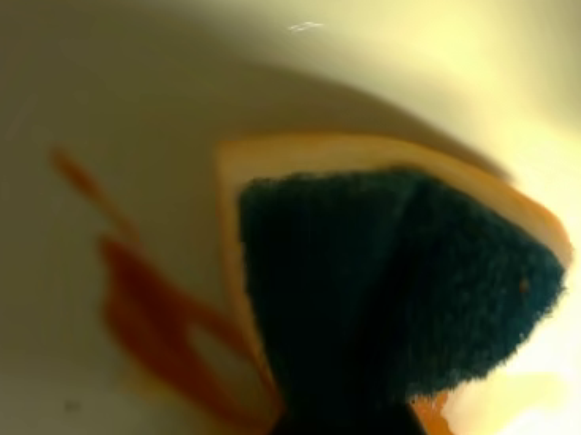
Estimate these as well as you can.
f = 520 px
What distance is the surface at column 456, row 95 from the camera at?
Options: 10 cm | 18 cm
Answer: 10 cm
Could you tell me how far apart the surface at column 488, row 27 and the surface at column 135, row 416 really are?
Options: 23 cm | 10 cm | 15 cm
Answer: 10 cm
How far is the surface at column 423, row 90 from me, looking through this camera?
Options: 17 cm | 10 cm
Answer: 10 cm
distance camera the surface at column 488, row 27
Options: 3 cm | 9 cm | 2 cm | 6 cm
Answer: 9 cm
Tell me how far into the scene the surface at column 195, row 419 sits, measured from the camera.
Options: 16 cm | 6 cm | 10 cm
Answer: 10 cm
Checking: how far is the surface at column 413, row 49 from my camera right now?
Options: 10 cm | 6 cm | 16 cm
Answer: 10 cm
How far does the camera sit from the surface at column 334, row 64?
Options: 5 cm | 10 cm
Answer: 10 cm
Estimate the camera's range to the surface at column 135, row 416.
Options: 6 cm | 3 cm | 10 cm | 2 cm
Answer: 10 cm
